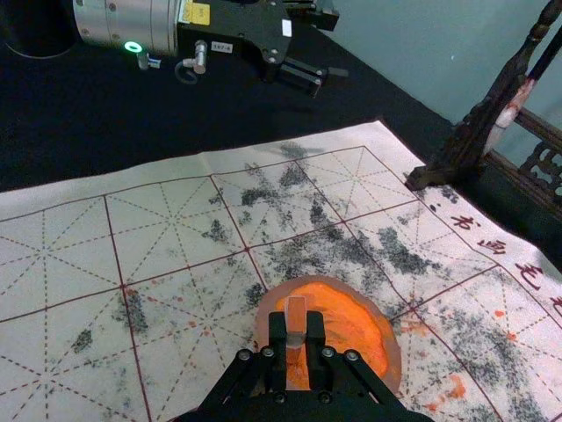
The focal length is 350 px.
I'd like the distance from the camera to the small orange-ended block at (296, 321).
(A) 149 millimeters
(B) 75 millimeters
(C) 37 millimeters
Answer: A
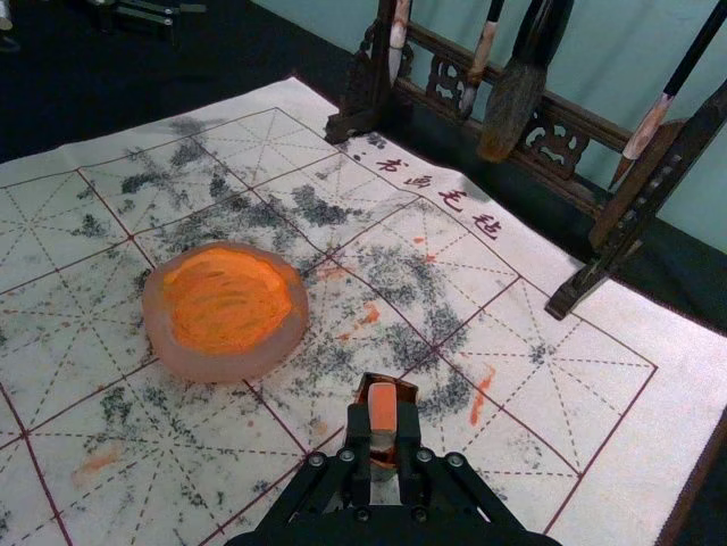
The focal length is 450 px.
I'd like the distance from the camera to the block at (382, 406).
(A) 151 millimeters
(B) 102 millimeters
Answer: A
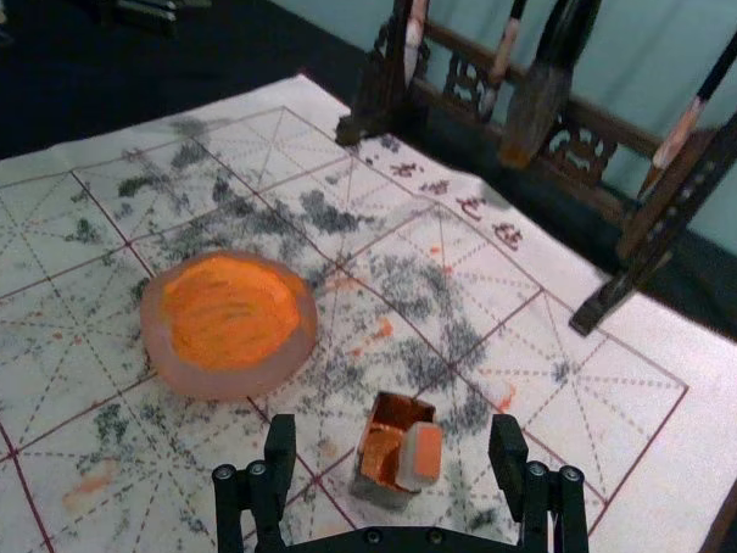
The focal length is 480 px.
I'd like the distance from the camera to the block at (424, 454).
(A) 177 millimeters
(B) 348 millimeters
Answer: A
